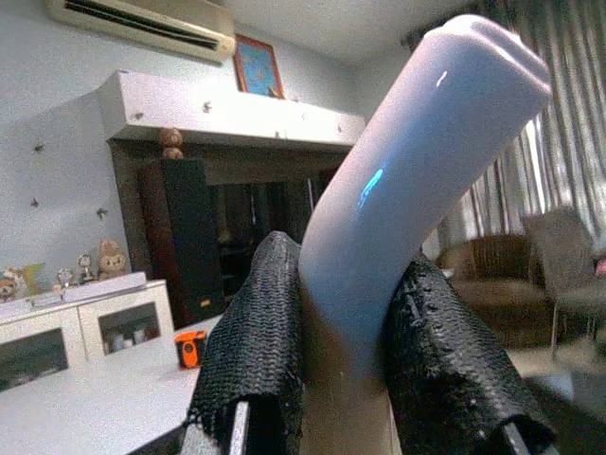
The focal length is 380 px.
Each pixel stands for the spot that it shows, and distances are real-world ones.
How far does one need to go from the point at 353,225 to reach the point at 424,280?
0.71 inches

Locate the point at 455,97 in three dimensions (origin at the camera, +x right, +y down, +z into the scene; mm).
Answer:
(27, -22, 66)

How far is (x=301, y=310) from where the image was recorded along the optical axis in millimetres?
74

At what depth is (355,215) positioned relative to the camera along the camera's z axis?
70mm

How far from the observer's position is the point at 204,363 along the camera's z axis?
6.1 cm

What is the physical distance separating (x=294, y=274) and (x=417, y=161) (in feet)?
0.11

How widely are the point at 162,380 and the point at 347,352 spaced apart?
0.96 meters

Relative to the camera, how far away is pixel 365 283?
0.231ft

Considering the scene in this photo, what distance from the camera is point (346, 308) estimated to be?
71 millimetres

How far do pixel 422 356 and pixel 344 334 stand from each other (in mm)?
16

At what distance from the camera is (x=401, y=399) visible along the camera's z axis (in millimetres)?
65

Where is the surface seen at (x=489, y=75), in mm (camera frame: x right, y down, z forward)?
(32, -25, 66)

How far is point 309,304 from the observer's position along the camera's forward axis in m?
0.07

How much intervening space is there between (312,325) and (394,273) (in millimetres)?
19

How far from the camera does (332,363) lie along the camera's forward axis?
7.5cm

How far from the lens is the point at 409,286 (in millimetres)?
72

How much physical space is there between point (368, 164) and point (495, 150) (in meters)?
0.02

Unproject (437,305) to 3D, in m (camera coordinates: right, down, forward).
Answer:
(0.024, 0.015, 0.068)
